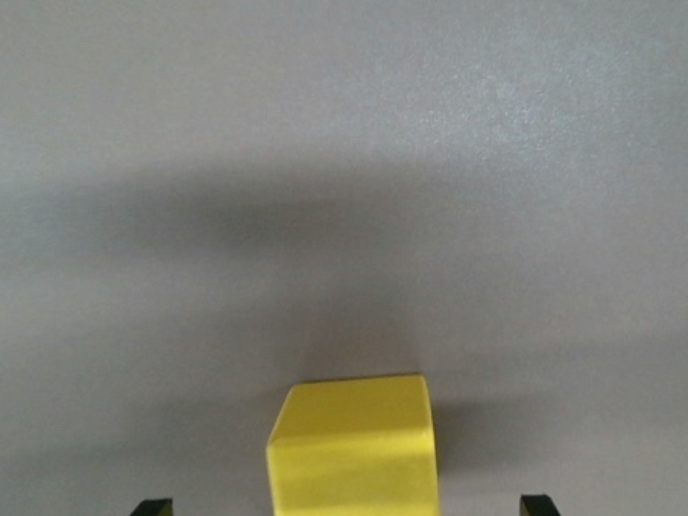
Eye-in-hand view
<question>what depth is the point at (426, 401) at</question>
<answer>Roughly 18.8 cm.</answer>
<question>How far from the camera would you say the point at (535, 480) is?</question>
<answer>Roughly 21.2 cm.</answer>
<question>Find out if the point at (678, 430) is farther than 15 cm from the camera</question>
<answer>Yes.</answer>
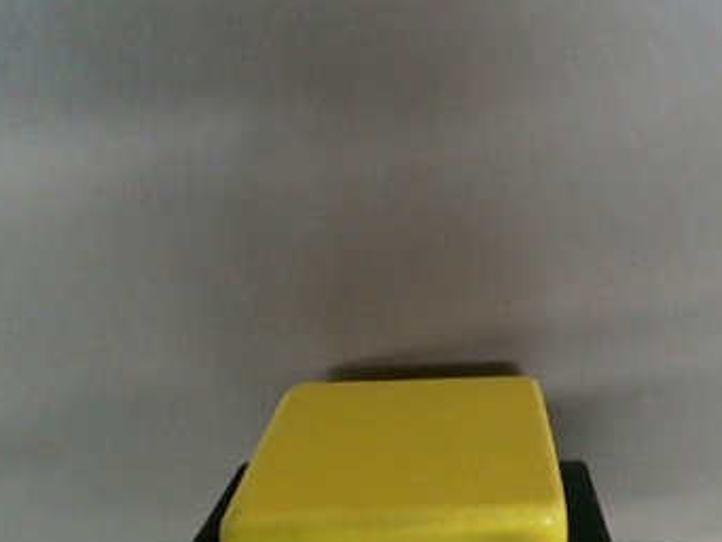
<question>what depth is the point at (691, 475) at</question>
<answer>Roughly 17.0 cm.</answer>
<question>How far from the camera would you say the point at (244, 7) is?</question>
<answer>Roughly 14.5 cm.</answer>
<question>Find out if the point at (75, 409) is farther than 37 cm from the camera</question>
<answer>No.</answer>
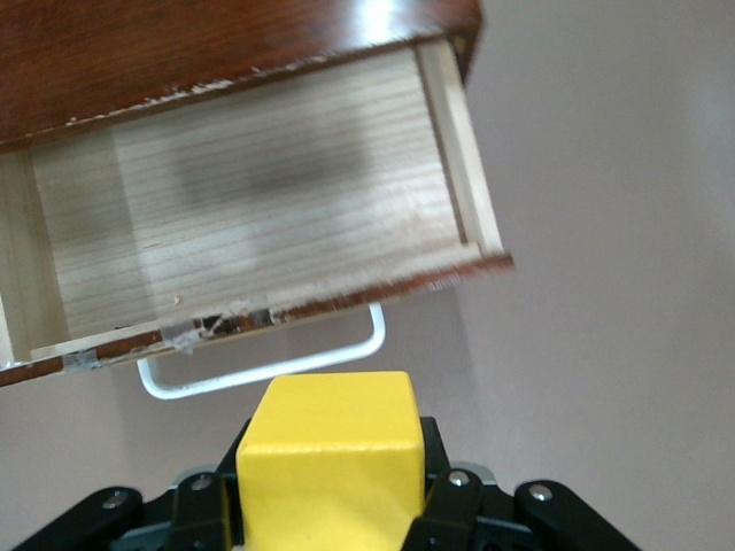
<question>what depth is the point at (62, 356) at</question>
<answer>Roughly 25.7 cm.</answer>
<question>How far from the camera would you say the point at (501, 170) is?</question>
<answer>Roughly 43.5 cm.</answer>
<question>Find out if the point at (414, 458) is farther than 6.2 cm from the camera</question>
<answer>Yes.</answer>
